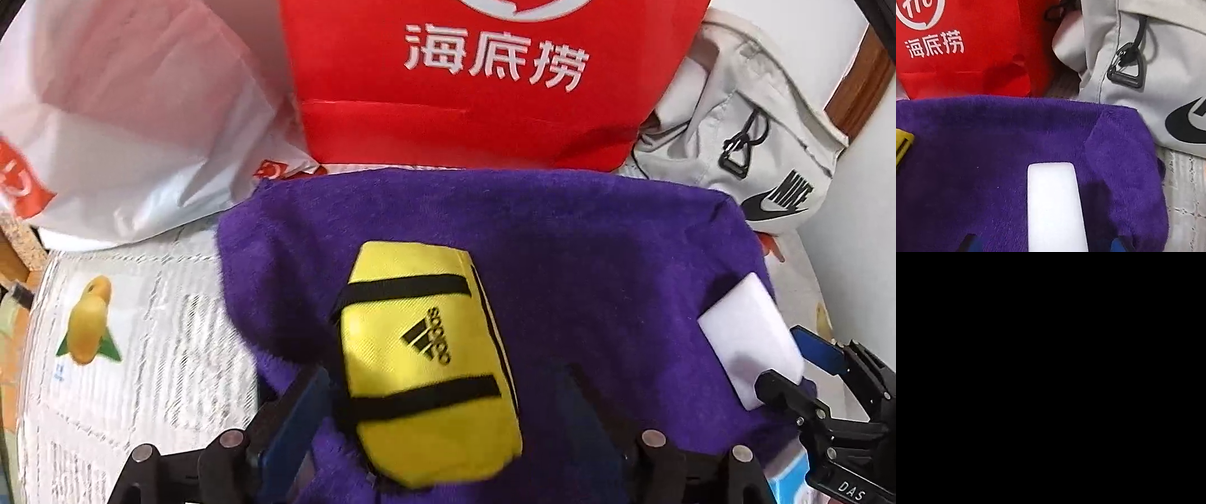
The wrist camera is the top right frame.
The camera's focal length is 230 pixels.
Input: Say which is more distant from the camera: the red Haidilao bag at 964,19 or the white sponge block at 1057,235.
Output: Probably the red Haidilao bag.
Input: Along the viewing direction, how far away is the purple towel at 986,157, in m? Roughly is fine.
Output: Close to 0.21 metres.
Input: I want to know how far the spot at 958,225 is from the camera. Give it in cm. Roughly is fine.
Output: Looks like 16 centimetres.
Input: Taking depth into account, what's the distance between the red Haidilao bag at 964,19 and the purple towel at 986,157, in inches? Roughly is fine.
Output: Somewhere around 6 inches.
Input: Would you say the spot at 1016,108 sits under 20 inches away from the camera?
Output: Yes
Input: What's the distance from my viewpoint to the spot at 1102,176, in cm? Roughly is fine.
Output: Depth: 17 centimetres.
